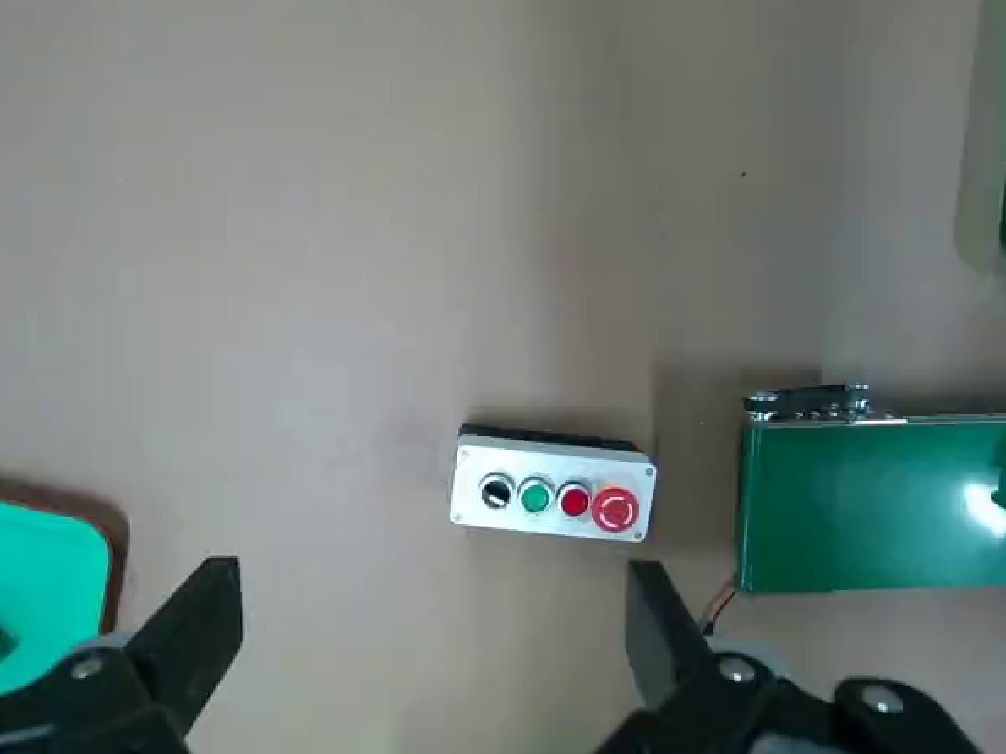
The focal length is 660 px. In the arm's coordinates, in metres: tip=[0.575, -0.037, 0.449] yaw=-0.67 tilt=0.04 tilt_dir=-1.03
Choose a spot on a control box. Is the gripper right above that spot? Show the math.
Control box: at (516, 479)
Where the gripper would land: (455, 344)
Offset right in the image ≈ 0.052 m
Offset up in the image ≈ -0.107 m
Image right, in the arm's axes = (cos(yaw), sin(yaw)) = (cos(-0.67), sin(-0.67)) = (0.784, -0.621)
Image up, in the arm's axes = (-sin(yaw), cos(yaw)) = (0.621, 0.784)
Move = offset right * image right + offset up * image up = 0.052 * (0.784, -0.621) + (-0.107) * (0.621, 0.784) = (-0.026, -0.116) m
Goal = tip + move = (0.575, -0.037) + (-0.026, -0.116) = (0.549, -0.153) m
Length of the move = sqrt((-0.026)^2 + (-0.116)^2) = 0.119 m
Lined up (within 0.02 m)? 0.119 >= 0.02, so no
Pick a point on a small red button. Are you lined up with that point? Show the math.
Small red button: at (614, 509)
Where the gripper would land: (455, 344)
Offset right in the image ≈ 0.131 m
Offset up in the image ≈ -0.128 m
Image right, in the arm's axes = (cos(yaw), sin(yaw)) = (cos(-0.67), sin(-0.67)) = (0.784, -0.621)
Image up, in the arm's axes = (-sin(yaw), cos(yaw)) = (0.621, 0.784)
Move = offset right * image right + offset up * image up = 0.131 * (0.784, -0.621) + (-0.128) * (0.621, 0.784) = (0.023, -0.182) m
Goal = tip + move = (0.575, -0.037) + (0.023, -0.182) = (0.598, -0.219) m
Length of the move = sqrt(0.023^2 + (-0.182)^2) = 0.183 m
Lined up (within 0.02 m)? 0.183 >= 0.02, so no
